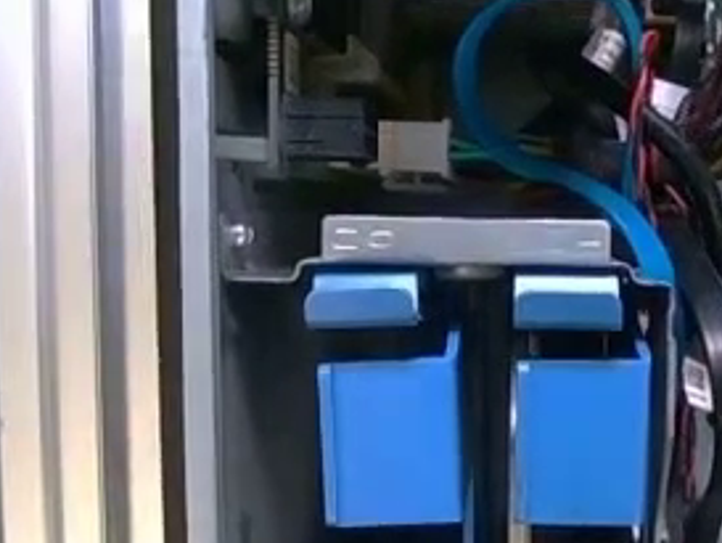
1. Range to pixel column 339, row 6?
around 19.2 cm
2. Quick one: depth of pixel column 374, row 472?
around 16.3 cm
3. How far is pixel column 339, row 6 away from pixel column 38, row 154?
around 16.8 cm
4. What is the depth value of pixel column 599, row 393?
around 15.8 cm
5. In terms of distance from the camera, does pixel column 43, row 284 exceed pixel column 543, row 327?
yes
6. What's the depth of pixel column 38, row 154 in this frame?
around 33.4 cm
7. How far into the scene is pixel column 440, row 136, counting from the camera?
around 21.3 cm
